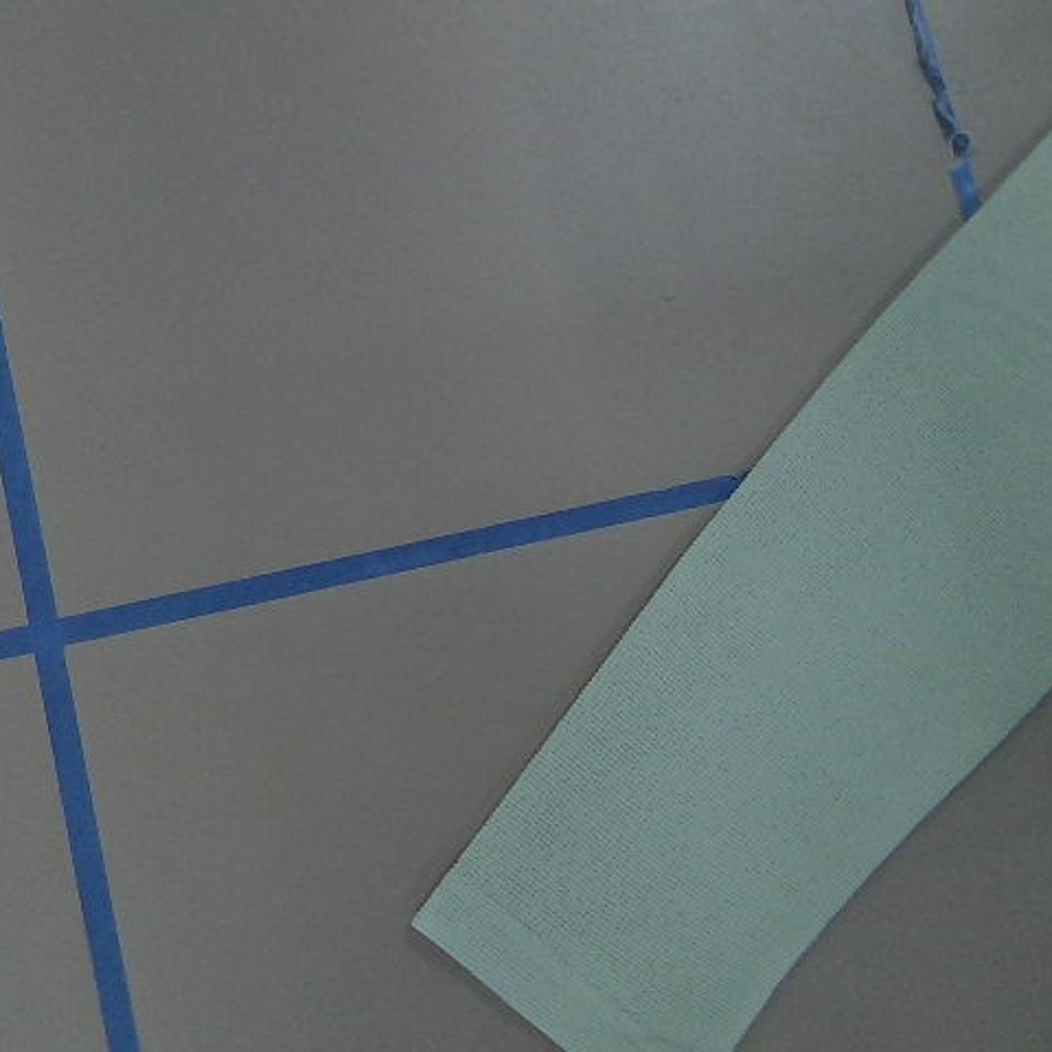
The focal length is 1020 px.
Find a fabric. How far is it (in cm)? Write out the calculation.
Pixel: (919, 557)
Edge pixels: (752, 475), (1028, 708)
Size in the image = sqrt((1028 - 752)**2 + (708 - 475)**2) = 361 px
Physical size ~ 14.6 cm
Distance from the camera = focal length * physical size / size in the image = 1020 * 14.6 / 361 = 41.3 cm
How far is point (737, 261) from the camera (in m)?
0.417
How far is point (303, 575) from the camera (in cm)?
37.8
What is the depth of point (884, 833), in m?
0.393
